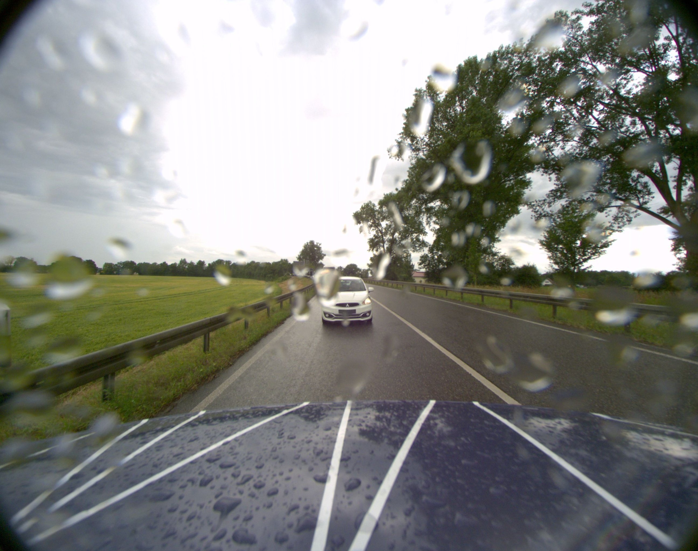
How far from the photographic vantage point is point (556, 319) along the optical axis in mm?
7665

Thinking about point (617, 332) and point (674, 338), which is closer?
point (674, 338)

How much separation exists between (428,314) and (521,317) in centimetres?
312

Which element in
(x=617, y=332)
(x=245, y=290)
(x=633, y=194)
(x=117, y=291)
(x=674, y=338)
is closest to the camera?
(x=674, y=338)

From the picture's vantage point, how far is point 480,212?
30798mm

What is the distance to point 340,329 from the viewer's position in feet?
24.6

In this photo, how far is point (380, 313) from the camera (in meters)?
10.5

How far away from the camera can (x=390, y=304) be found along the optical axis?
535 inches

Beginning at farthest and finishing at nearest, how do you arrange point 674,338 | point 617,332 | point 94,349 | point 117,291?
point 117,291 → point 94,349 → point 617,332 → point 674,338

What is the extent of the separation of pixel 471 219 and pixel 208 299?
116 ft

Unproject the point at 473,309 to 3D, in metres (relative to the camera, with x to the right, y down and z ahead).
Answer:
(5.37, 1.38, 10.73)

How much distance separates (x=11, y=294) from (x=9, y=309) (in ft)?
64.3

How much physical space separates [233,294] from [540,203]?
4562 centimetres

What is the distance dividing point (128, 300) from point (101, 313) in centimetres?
1003

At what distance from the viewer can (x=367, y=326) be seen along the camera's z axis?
7834 mm

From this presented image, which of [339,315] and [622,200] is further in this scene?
[622,200]

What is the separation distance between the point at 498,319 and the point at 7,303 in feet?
130

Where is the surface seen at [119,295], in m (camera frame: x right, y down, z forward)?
(-31.00, 2.24, 32.92)

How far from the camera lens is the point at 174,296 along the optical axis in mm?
32987

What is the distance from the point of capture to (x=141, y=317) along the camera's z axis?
16.7m

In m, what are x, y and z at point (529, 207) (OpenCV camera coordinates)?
(25.20, -9.98, 34.55)

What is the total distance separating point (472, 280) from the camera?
31.0 metres

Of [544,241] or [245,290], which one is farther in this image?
[245,290]
